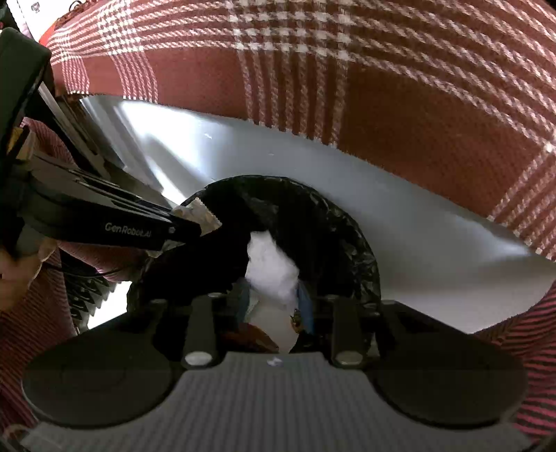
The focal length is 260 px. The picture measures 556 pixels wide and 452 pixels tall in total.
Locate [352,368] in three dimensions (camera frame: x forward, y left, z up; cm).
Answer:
(5.4, -1.9, -3.5)

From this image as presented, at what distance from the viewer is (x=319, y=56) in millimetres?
129

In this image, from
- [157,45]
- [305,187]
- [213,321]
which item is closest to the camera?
[213,321]

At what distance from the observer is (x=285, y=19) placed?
11.8 centimetres

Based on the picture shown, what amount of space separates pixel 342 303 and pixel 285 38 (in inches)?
5.83

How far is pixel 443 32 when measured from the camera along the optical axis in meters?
0.075

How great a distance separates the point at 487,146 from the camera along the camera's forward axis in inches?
4.03

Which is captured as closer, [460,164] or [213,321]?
[213,321]

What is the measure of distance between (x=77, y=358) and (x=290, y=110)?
190 millimetres

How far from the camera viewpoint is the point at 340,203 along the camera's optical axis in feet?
1.008

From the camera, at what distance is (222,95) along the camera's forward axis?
204 mm

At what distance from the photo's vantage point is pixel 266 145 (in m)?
0.303

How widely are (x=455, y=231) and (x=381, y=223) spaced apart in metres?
0.091

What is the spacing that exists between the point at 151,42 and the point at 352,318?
0.266 meters

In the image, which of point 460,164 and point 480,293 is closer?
point 460,164

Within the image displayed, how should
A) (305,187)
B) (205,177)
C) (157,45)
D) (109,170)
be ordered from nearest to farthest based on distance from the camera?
(157,45)
(305,187)
(205,177)
(109,170)

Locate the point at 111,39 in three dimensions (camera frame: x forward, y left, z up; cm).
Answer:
(19.7, 18.7, 20.8)

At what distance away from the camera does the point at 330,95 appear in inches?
5.82

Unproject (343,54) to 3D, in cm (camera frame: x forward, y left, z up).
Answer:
(11.9, -3.8, 9.3)

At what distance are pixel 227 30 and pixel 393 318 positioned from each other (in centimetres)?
19.3

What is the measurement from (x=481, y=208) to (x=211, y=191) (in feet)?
1.001

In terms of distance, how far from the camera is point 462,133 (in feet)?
0.358

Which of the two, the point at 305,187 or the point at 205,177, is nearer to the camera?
the point at 305,187
